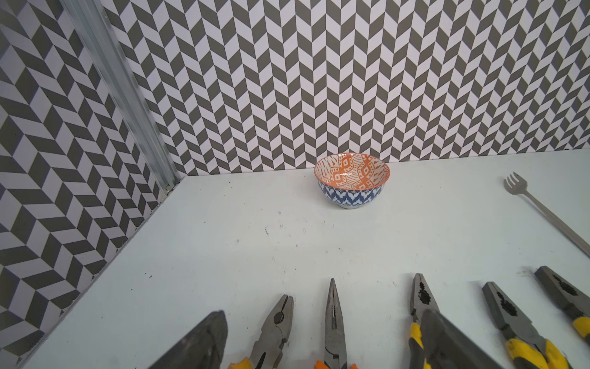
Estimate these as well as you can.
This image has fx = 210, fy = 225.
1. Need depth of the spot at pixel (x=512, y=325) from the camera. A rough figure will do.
18cm
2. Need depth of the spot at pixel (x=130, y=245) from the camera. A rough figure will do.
31cm
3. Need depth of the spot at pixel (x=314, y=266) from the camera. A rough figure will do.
26cm
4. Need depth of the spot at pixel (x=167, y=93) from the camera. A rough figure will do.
38cm
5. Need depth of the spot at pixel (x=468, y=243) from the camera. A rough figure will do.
28cm
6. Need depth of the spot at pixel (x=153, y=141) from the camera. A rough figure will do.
39cm
